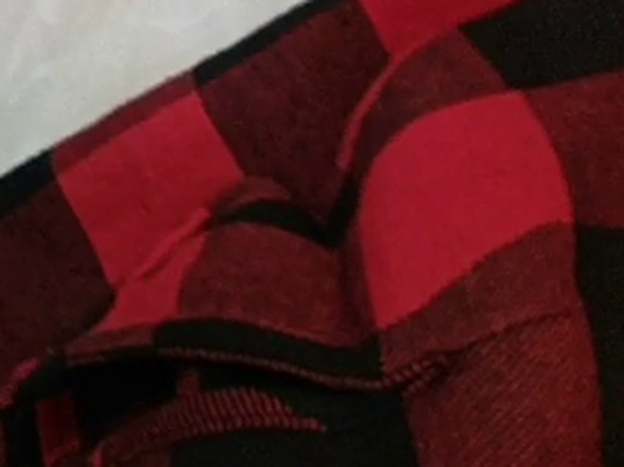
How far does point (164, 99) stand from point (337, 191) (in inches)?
1.78

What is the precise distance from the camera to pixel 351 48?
0.505ft

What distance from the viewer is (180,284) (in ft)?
0.428

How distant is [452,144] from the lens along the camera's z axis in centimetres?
12.4

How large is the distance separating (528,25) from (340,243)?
55 millimetres

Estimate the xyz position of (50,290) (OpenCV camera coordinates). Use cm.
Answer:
(-6.0, 1.3, 16.7)

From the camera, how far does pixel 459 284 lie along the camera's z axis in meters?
0.113

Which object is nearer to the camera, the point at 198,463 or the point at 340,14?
the point at 198,463

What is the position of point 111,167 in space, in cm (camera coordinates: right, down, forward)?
(-4.5, -1.5, 16.7)

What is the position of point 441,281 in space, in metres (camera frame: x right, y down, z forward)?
(0.019, 0.007, 0.114)

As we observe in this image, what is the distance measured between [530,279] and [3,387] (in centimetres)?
11.9

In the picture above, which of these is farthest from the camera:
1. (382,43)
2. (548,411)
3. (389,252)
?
(382,43)

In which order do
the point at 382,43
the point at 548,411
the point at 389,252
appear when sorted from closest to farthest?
the point at 548,411 < the point at 389,252 < the point at 382,43

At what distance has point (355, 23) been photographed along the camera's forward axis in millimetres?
154

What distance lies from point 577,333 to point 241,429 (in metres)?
0.052

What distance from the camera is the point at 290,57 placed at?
0.516ft

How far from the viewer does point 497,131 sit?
0.124 m

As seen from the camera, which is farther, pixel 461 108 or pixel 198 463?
pixel 461 108

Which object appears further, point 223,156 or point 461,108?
point 223,156

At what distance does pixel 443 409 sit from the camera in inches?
4.06

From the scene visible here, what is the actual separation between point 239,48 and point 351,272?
64 mm

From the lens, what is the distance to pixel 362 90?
153mm

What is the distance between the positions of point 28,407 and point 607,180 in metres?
0.124
